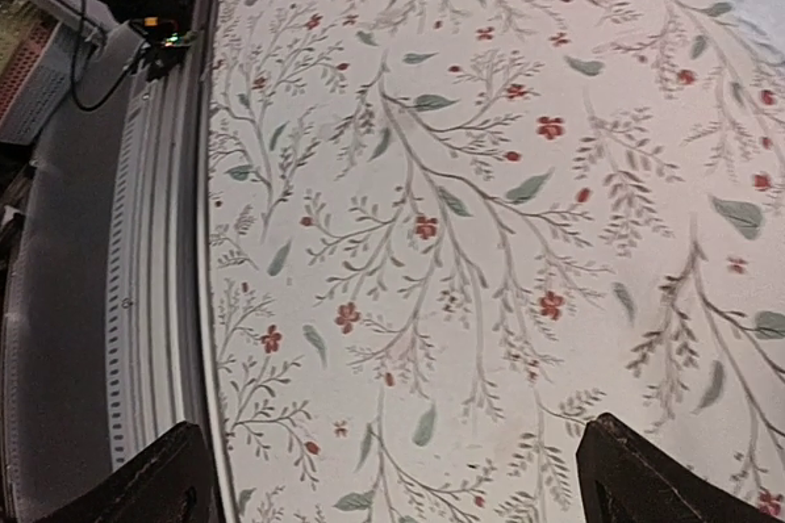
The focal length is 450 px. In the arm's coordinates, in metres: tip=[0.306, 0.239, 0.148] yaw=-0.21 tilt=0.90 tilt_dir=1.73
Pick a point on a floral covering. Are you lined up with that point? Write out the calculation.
Floral covering: pixel (492, 237)
Going straight down, the gripper lands at: (509, 411)
Offset right in the picture ≈ -0.002 m
Offset up in the picture ≈ 0.096 m
Picture right, in the arm's axes = (cos(yaw), sin(yaw)) = (cos(-0.21), sin(-0.21)) = (0.978, -0.208)
Picture up, in the arm's axes = (-sin(yaw), cos(yaw)) = (0.208, 0.978)
Move = offset right · picture right + offset up · picture up = -0.002 · (0.978, -0.208) + 0.096 · (0.208, 0.978) = (0.018, 0.094) m
New position = tip + move = (0.306, 0.239) + (0.018, 0.094) = (0.324, 0.333) m
Distance to move = √(0.018² + 0.094²) = 0.096 m
Lined up (within 0.02 m)? 0.096 ≥ 0.02, so no
